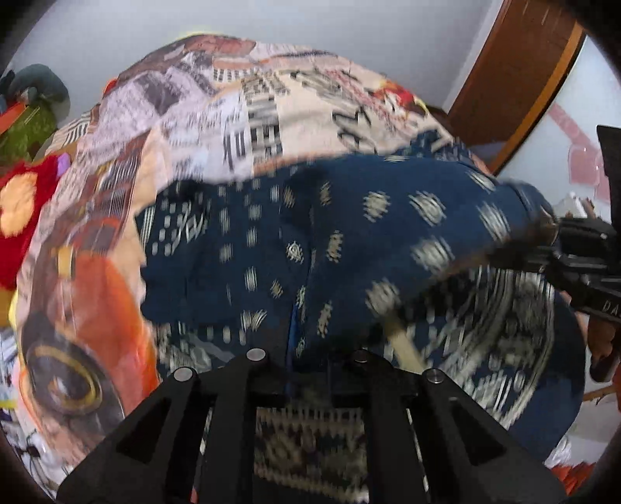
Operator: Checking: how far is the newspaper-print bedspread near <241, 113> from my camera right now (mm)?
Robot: 288 mm
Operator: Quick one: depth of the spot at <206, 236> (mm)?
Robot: 228 mm
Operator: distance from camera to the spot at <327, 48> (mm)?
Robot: 1112 mm
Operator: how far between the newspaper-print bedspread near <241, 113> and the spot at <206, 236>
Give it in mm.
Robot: 190 mm
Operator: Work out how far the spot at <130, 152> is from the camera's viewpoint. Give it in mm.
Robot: 265 mm
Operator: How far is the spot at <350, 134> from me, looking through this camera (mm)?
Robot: 330 mm
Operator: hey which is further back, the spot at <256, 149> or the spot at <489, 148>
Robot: The spot at <489, 148>
